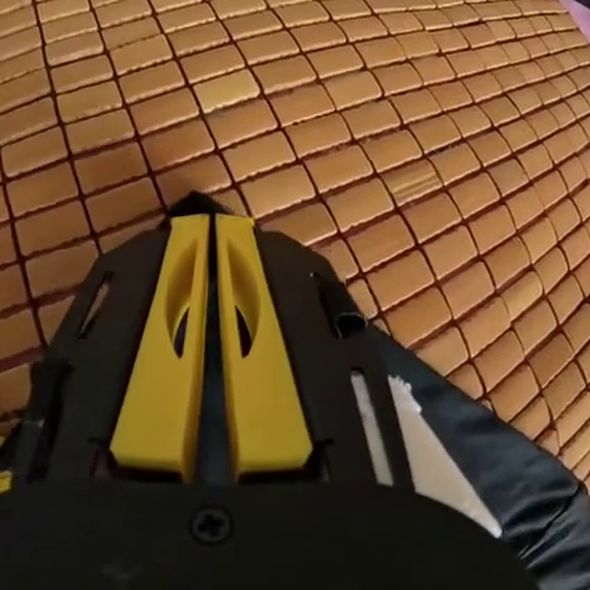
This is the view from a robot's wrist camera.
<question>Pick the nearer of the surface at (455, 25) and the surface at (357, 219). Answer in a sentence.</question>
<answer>Comparing the surface at (455, 25) with the surface at (357, 219), the nearer to the camera is the surface at (357, 219).</answer>
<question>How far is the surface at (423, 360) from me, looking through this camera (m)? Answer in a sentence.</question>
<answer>The surface at (423, 360) lies at roughly 0.272 metres from the camera.</answer>
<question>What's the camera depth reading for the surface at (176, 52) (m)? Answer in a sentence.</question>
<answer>From where the picture was taken, the surface at (176, 52) is about 0.260 metres away.</answer>
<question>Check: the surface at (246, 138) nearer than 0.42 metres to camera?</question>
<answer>yes</answer>
